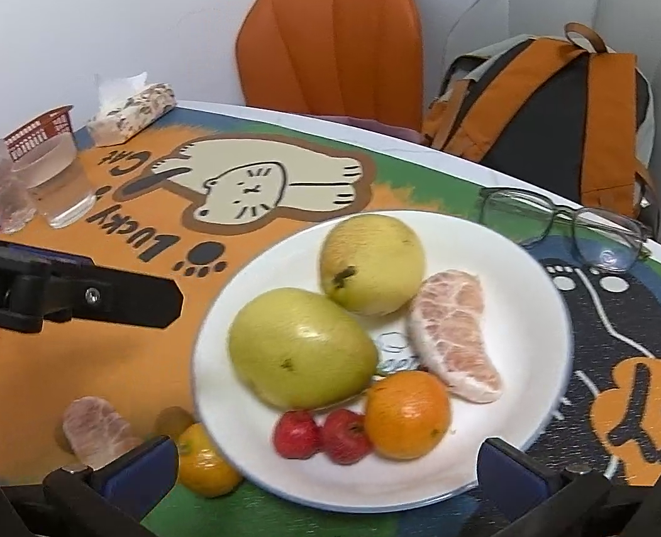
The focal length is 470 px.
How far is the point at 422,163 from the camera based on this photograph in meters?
0.449

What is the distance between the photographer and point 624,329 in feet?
0.834

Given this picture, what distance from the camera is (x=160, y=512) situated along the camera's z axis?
0.222m

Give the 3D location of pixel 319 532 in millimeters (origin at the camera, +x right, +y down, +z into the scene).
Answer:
(-5, 128, 202)

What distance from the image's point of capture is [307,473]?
0.209 m

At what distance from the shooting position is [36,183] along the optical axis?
0.476 m

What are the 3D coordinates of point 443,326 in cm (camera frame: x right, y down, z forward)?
(6.2, 3.1, 25.2)

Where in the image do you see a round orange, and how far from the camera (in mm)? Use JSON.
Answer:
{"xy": [407, 414], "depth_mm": 199}

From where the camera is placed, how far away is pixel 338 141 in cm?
51.9

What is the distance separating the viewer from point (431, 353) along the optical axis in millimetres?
241

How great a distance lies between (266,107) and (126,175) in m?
0.653

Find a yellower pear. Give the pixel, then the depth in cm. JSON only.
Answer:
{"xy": [372, 263], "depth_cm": 24.6}

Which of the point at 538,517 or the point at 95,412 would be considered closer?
the point at 538,517

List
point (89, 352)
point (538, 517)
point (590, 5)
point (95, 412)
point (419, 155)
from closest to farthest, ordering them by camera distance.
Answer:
point (538, 517)
point (95, 412)
point (89, 352)
point (419, 155)
point (590, 5)

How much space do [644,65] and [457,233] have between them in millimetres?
503

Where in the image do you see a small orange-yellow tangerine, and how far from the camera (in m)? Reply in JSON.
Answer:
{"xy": [205, 460], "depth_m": 0.209}

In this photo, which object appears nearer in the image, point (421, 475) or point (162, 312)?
point (162, 312)

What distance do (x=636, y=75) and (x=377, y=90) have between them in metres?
0.658

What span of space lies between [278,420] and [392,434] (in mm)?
59

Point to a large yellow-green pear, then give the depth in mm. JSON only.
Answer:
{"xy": [302, 346], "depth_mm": 218}

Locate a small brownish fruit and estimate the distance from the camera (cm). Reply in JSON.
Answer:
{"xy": [176, 419], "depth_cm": 24.4}

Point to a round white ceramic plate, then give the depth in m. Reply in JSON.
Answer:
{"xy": [525, 314], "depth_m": 0.246}

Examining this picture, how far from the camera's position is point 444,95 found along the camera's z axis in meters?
0.704
